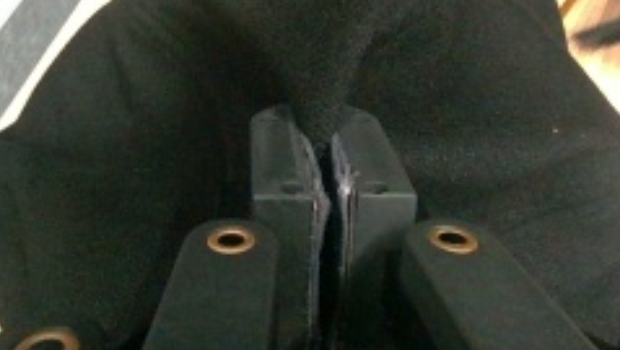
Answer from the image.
Estimate the distance that separates pixel (618, 86) and pixel (219, 245). Measure in cm.
Answer: 46.8 cm
Please report the distance between the lens and pixel (302, 164). Measure in cm.
Answer: 9.1 cm
Need depth of pixel (302, 224) from the camera. Measure in cm.
Answer: 8.3 cm
Give me the depth of pixel (483, 247). Measure in cm.
Answer: 7.7 cm
Find the distance between pixel (302, 164) and pixel (405, 247). Measure in cm.
Answer: 2.2 cm
Tell me how far into the scene pixel (263, 291) sits, measured from the camera. Measure in cm.
Answer: 6.6 cm
Estimate the camera's range to pixel (618, 86). Measure in cm.
Answer: 46.1 cm
